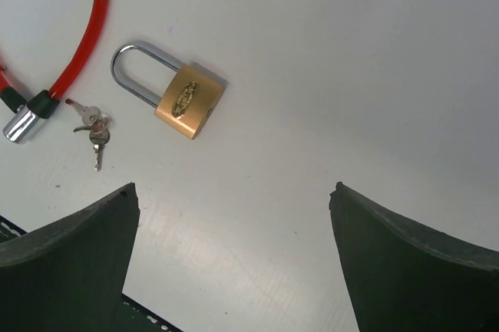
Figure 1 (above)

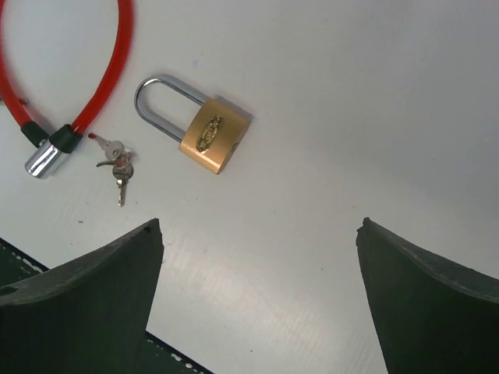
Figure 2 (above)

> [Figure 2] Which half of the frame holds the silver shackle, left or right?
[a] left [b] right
a
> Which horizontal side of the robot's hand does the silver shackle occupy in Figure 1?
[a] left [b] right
a
